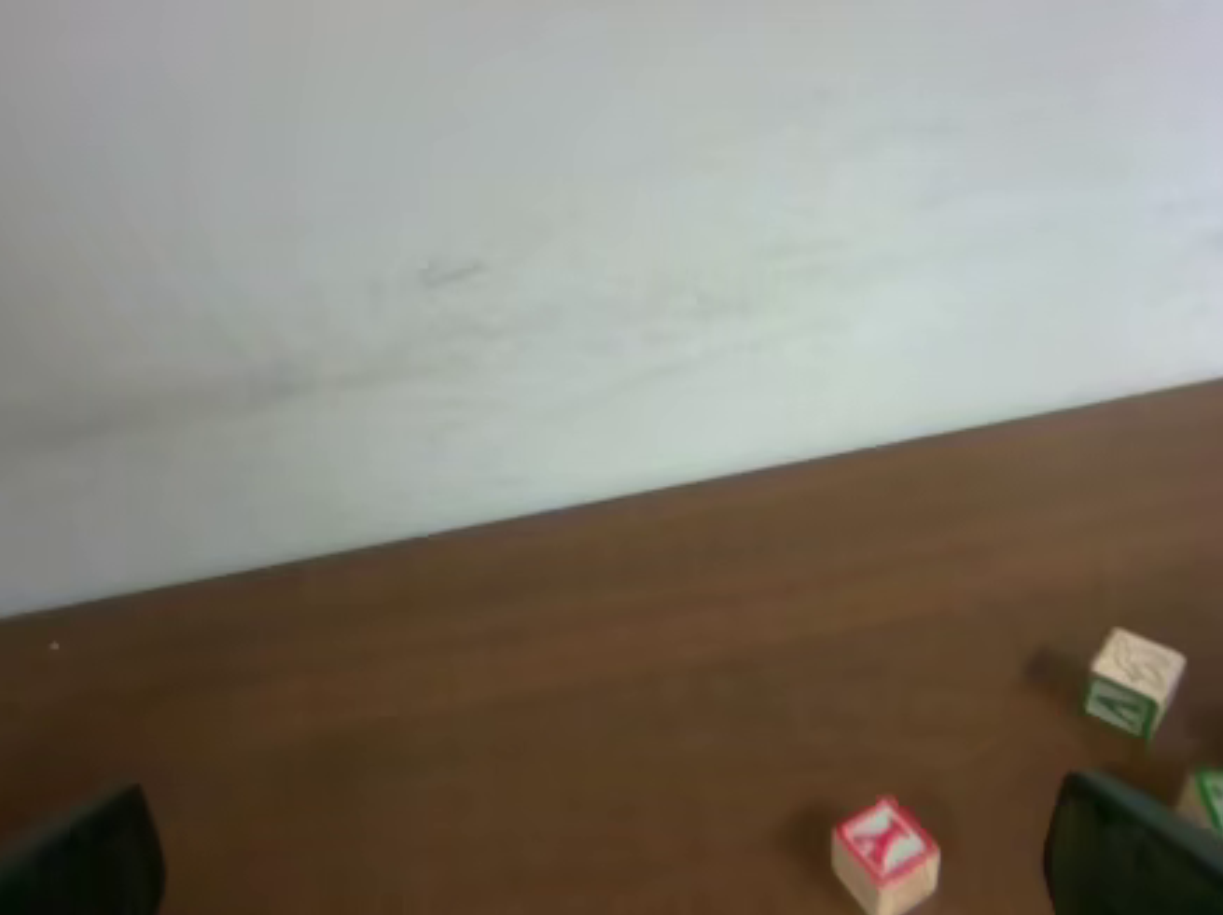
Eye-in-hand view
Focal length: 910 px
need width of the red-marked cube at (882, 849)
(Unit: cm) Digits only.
3.9
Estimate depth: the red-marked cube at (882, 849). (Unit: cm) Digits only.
35.6
